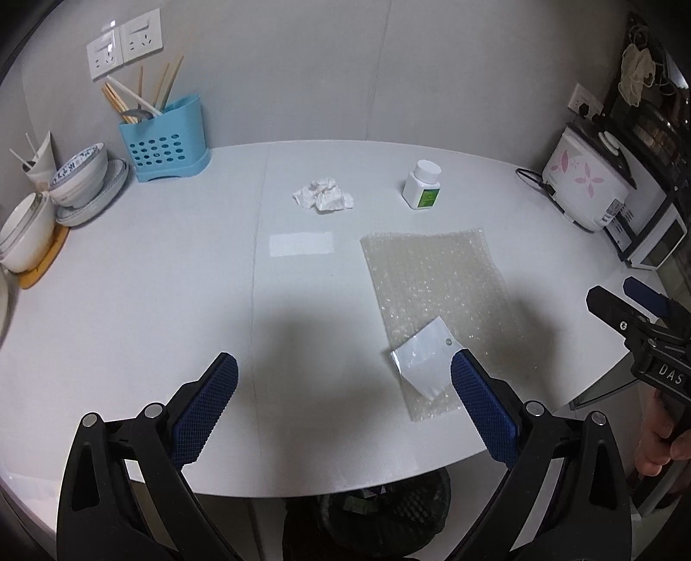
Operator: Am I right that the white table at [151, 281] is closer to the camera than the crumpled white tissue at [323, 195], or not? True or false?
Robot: true
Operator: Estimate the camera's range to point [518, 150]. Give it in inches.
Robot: 20.2 inches
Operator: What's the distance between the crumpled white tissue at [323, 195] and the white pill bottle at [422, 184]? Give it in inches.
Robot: 5.5 inches
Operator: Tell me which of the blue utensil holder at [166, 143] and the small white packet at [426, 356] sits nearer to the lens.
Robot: the small white packet
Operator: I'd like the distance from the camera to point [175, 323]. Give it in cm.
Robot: 24.2 centimetres
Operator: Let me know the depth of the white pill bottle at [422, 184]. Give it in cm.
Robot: 34.1 centimetres
